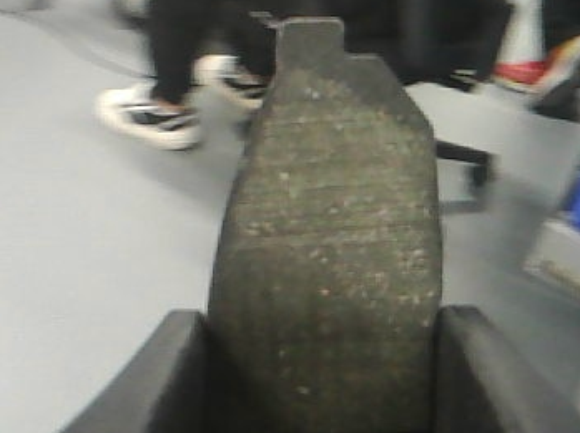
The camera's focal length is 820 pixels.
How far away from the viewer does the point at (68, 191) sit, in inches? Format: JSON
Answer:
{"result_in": 73.9}
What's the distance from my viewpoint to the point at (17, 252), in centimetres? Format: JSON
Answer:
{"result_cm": 169.9}
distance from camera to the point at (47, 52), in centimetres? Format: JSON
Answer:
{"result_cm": 238.8}
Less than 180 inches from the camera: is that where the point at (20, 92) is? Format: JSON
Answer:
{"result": true}
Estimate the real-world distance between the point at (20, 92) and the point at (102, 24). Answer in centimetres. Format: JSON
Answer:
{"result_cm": 47.3}
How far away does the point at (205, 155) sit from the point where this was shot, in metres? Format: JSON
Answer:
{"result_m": 2.033}
